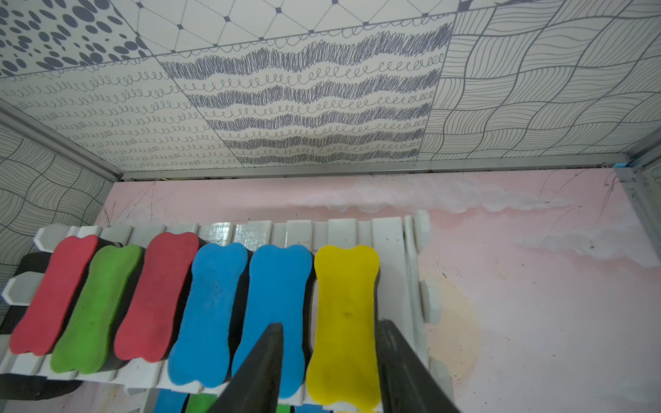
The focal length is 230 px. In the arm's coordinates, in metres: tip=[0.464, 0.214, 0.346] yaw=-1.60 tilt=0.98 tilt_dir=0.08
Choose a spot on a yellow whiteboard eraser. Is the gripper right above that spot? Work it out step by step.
Yellow whiteboard eraser: pixel (345, 285)
Where the gripper would land: (334, 335)
Error right in the image ~ 0.006 m
Error up in the image ~ 0.021 m
Image right, in the arm's axes = (cos(yaw), sin(yaw)) = (cos(-1.60), sin(-1.60)) = (-0.029, -1.000)
Image up, in the arm's axes = (-sin(yaw), cos(yaw)) = (1.000, -0.029)
Move = error right * image right + error up * image up = 0.006 * (-0.029, -1.000) + 0.021 * (1.000, -0.029) = (0.021, -0.007) m
Goal = tip + move = (0.464, 0.214) + (0.021, -0.007) = (0.485, 0.207) m
Length of the move = sqrt(0.021**2 + (-0.007)**2) = 0.022 m
Lined up (within 0.02 m)? 0.022 >= 0.02, so no
